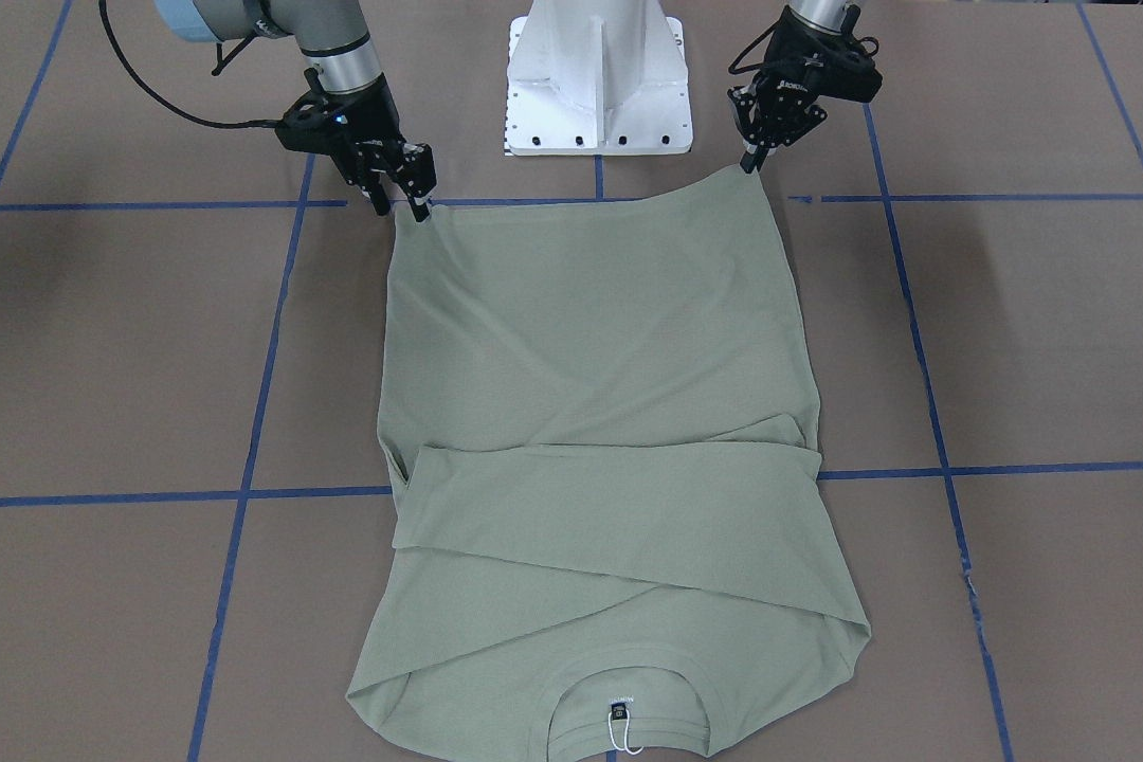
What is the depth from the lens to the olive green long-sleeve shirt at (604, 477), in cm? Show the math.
Opposite edges: (393, 477), (816, 477)
True size ≈ 47.0 cm
Size in pixels = 816 - 393 = 423 px
Focal length ≈ 730 px
Distance = focal length * true size / size in pixels = 730 * 47.0 / 423 = 81.1 cm
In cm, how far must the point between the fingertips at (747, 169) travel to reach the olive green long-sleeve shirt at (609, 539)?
47.3
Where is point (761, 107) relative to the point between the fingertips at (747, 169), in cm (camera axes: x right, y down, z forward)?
0.6, -4.8, -7.4
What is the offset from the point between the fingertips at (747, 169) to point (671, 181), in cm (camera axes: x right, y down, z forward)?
-9.1, -1.9, 11.9
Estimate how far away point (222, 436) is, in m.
0.837
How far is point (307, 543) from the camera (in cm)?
78.8
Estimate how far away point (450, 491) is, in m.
0.791
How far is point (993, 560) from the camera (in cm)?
81.5
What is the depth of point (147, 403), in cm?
84.4
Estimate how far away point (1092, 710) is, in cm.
75.4
